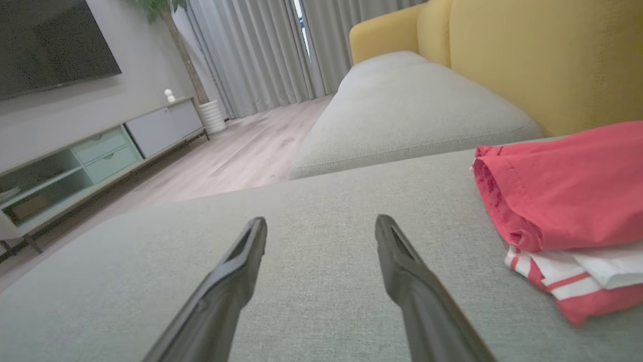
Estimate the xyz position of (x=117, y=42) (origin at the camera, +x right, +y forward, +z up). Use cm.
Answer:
(-192.9, 254.1, 130.4)

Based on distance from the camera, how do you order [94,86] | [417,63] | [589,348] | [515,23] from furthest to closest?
[94,86], [417,63], [515,23], [589,348]

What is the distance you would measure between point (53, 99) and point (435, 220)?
108.54 inches

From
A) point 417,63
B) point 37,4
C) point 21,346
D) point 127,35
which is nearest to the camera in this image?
point 21,346

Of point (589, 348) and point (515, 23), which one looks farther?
point (515, 23)

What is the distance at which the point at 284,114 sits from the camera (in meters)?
3.32

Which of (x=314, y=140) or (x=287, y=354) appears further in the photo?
(x=314, y=140)

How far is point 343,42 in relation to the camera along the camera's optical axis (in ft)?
11.21

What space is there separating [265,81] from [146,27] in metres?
1.44

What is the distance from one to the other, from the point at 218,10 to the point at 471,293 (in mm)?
4229

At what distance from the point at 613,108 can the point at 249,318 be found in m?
0.62

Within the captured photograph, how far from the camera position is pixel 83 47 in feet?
7.03

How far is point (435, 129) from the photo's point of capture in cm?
57.0

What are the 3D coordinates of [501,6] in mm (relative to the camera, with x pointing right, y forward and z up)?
(468, 722, 453)

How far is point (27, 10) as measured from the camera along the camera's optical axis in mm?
1784

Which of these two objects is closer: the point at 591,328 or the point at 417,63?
the point at 591,328

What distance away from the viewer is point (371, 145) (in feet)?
1.97

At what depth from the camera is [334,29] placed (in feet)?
11.06

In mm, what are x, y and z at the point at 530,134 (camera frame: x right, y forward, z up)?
(400, 520, 88)

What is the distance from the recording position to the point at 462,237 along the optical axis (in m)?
0.23

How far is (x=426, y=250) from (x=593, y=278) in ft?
0.34

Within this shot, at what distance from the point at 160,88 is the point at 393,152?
319.0cm

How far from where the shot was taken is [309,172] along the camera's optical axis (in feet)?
2.05
